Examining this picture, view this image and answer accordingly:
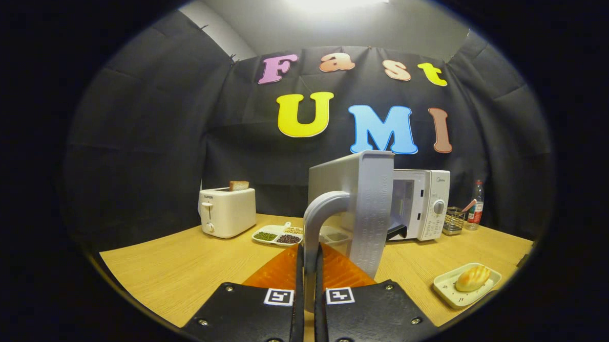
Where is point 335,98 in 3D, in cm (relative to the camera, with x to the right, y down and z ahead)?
(15.9, -43.3, 78.8)

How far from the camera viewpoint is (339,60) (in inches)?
32.74

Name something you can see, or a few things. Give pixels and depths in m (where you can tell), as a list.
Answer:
- small white tray [445, 290]
- golden bread roll [471, 277]
- white toaster [228, 210]: 0.437 m
- bottle [478, 207]
- wooden table [182, 269]
- white microwave [427, 208]: 0.352 m

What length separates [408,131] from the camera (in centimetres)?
68.2

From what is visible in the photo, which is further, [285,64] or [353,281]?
[285,64]

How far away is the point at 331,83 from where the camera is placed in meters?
0.81

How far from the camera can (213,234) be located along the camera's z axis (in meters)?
0.42

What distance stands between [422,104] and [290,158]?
79.6 centimetres

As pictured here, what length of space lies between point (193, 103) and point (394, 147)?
106.2 centimetres

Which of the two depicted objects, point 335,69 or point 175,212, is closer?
point 175,212

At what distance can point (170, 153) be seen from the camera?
59.2cm

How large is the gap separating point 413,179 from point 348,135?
0.43 m

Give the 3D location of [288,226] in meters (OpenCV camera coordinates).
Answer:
(-0.056, 0.213, 0.530)

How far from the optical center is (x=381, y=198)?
0.359ft

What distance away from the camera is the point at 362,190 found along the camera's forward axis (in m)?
0.11

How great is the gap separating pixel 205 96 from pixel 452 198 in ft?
4.99

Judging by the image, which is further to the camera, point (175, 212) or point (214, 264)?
point (175, 212)

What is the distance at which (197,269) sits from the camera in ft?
0.78
